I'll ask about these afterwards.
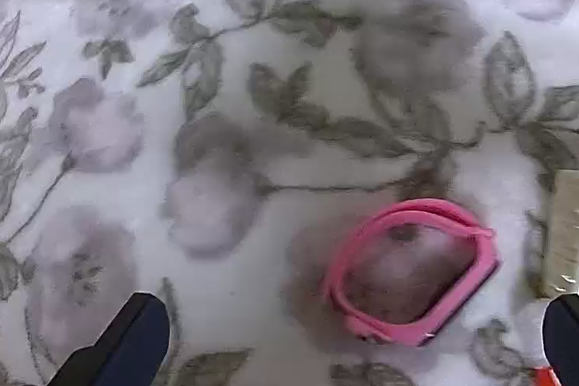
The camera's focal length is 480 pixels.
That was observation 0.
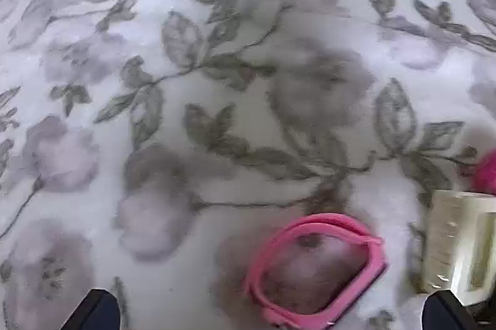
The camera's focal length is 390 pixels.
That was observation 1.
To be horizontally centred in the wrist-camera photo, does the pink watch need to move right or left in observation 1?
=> Left.
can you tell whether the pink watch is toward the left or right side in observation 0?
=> Right.
